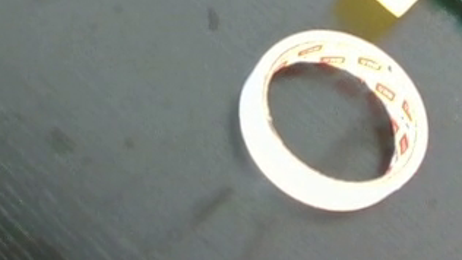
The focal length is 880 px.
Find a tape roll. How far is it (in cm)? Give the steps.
Position in the image: (339, 50)
Opposite edges: (265, 54), (399, 187)
Size in the image = sqrt((399 - 265)^2 + (187 - 54)^2) = 189 px
Actual size: about 9.6 cm
Depth = focal length * actual size / size in the image = 880 * 9.6 / 189 = 44.7 cm
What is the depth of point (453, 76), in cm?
51.6
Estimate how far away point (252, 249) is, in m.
0.440
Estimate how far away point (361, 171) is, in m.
0.474
